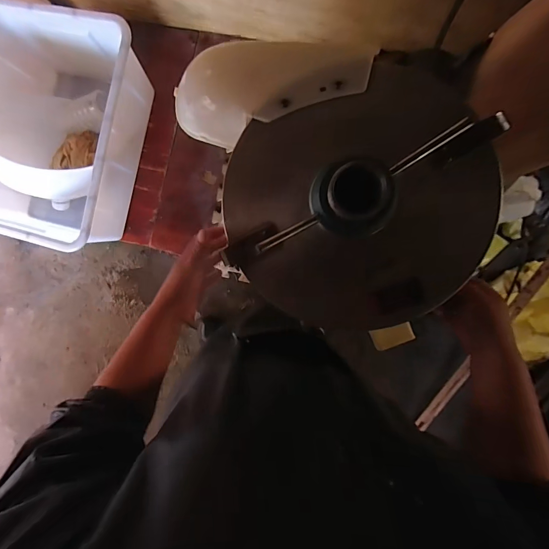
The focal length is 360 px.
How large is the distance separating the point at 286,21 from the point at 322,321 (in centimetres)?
85.6

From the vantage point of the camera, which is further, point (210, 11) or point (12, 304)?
point (12, 304)

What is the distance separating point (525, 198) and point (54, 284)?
170.3cm

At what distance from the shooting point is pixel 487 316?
1.620ft

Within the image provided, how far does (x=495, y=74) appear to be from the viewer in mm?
855

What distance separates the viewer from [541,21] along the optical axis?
0.72m

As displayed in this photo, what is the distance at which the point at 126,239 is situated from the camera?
3.532 ft

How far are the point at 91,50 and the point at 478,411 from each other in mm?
1129

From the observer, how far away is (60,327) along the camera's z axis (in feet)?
4.91

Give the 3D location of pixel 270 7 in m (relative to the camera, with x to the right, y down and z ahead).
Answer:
(-0.015, -0.658, 0.888)

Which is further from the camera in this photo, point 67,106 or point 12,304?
point 12,304

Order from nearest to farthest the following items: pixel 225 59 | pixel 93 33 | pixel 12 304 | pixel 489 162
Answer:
1. pixel 489 162
2. pixel 225 59
3. pixel 93 33
4. pixel 12 304

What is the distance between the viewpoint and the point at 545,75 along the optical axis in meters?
0.66

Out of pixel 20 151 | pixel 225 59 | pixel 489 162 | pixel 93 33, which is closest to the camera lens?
pixel 489 162

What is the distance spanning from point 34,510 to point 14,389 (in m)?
1.65

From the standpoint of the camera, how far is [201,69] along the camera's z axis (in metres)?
0.50

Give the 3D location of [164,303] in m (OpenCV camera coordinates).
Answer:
(-0.140, 0.037, 0.439)

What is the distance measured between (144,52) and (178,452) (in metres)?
1.22

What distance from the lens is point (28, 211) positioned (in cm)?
107.1

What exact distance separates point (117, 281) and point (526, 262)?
148.0cm

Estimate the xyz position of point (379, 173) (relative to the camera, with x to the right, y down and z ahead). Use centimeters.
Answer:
(11.0, -11.0, 40.8)

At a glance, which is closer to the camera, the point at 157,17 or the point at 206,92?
the point at 206,92

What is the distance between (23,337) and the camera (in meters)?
1.48
